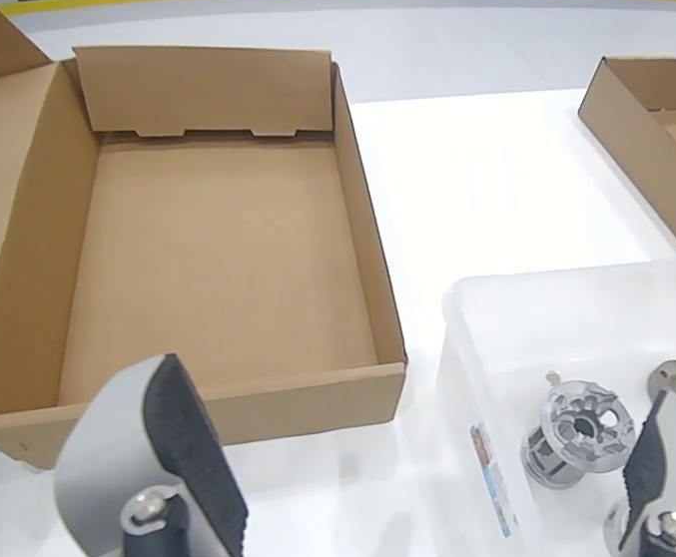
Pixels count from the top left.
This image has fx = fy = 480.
Query: From the camera's point of view, which is nearer: the hub at [576, 436] or the point at [96, 326]?
Result: Going with the hub at [576, 436].
Query: From the camera's point of view, which is nearer: the point at [46, 101] or the point at [94, 419]?
Result: Going with the point at [94, 419].
Query: From the camera's point of view, which is nearer: the point at [336, 336] or the point at [544, 251]?
Result: Going with the point at [336, 336].
Query: From the camera's point of view, which is nearer: the point at [508, 82] or the point at [605, 513]?
Result: Going with the point at [605, 513].
